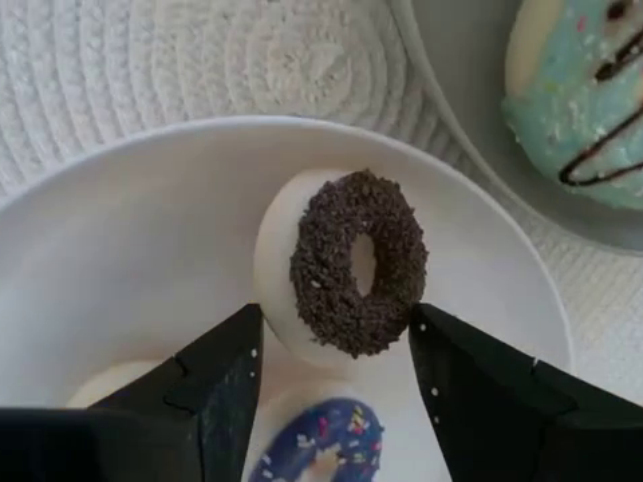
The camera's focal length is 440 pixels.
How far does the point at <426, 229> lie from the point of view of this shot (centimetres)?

About 12.5 cm

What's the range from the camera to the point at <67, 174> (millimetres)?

About 92 mm

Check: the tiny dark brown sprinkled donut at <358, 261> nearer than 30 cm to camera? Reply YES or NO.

YES

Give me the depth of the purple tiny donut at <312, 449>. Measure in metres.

About 0.113 m

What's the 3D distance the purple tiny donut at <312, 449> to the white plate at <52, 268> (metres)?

About 0.081 m

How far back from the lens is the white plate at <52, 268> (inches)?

About 4.0 in

